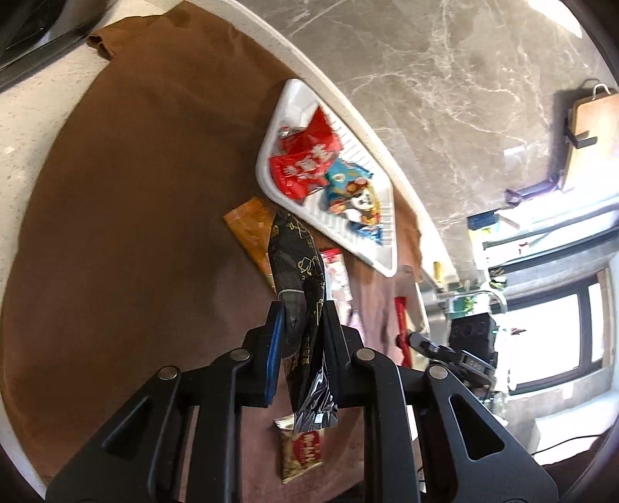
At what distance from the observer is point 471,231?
629 millimetres

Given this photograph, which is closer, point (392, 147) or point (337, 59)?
point (337, 59)

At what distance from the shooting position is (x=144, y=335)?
0.417 ft

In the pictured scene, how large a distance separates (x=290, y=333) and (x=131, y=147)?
0.559ft

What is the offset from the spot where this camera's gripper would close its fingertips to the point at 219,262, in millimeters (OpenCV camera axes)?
(-70, -25, 55)

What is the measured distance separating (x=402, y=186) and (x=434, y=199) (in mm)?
115

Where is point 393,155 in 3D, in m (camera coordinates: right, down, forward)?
(0.166, -0.182, 0.412)

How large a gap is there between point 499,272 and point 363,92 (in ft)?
4.990

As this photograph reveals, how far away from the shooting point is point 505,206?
47.5 cm

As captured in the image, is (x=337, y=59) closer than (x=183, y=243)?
No

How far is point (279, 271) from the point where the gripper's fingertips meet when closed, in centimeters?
2.8

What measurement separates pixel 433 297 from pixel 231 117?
1013 mm

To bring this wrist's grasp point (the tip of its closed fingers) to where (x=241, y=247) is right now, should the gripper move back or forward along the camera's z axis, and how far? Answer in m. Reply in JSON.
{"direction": "forward", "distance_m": 0.073}

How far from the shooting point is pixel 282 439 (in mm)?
172

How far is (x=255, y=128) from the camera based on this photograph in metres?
0.227

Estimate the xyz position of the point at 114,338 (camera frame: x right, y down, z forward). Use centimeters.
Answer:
(-12.4, 5.7, 11.0)

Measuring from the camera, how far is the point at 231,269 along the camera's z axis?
0.193 m

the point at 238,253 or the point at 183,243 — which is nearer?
the point at 183,243

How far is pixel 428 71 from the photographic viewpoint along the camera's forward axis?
23.5 cm

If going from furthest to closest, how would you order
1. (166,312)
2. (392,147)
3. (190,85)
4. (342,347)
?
1. (392,147)
2. (190,85)
3. (166,312)
4. (342,347)

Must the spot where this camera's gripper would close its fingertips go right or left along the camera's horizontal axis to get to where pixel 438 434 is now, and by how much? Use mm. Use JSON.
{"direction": "right", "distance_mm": 38}

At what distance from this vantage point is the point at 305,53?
0.246m

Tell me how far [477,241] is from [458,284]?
0.480m

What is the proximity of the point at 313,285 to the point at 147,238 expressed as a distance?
119 mm

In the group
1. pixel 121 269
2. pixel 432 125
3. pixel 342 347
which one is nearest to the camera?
pixel 342 347

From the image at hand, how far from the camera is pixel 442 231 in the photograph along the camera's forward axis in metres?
0.650

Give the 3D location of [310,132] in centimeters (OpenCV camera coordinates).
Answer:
(0.4, -11.8, 22.1)
